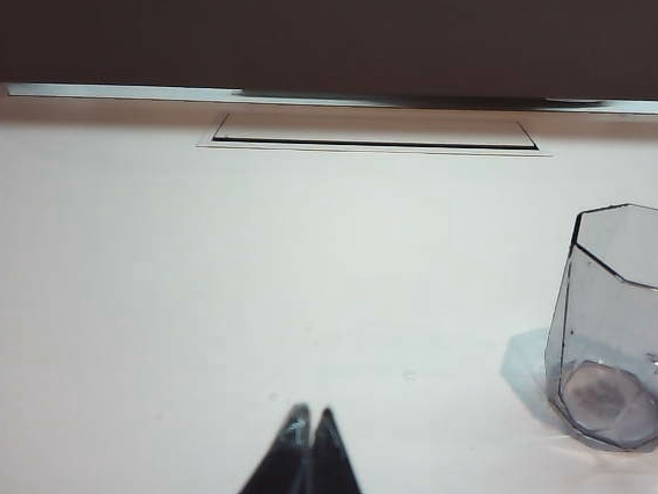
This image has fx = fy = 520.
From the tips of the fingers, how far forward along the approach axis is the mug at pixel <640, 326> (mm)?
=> 107 mm.
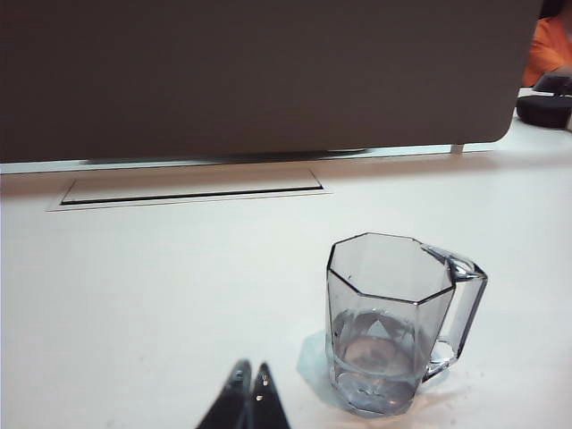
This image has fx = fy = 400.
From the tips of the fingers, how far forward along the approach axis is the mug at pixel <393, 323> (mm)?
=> 107 mm.
